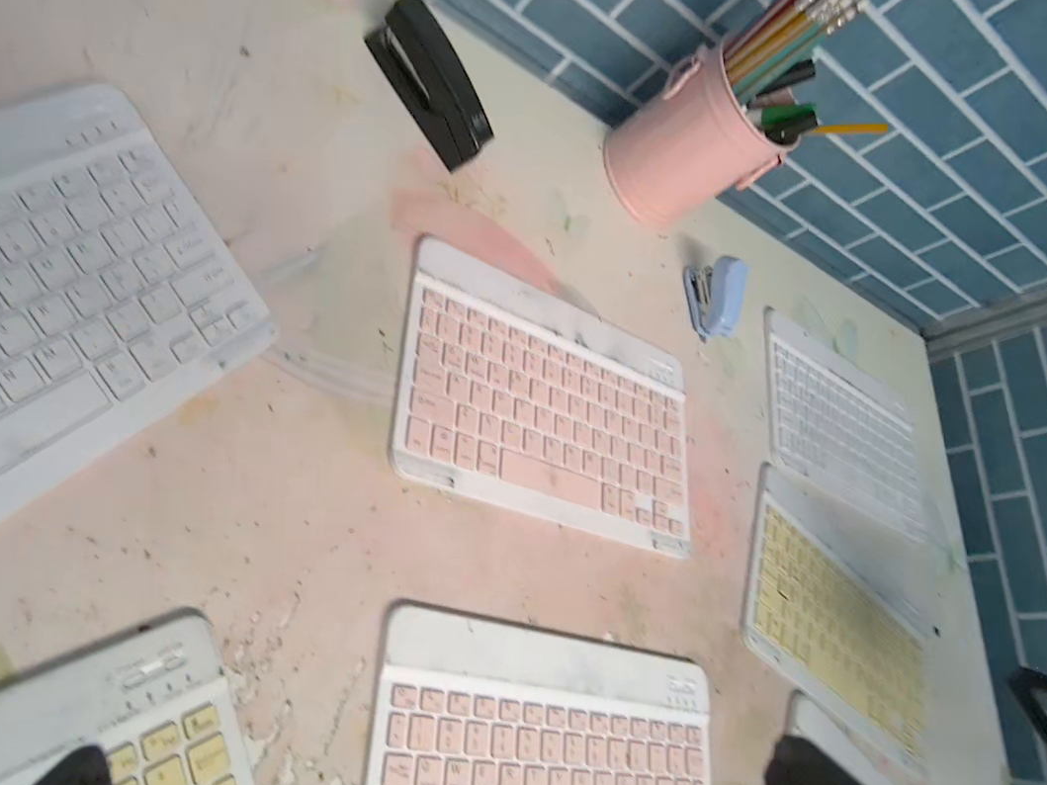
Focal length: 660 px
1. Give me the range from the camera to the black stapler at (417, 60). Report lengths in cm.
42.1
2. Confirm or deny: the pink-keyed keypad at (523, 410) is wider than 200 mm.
No.
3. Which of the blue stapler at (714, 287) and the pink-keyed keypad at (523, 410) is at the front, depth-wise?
pink-keyed keypad
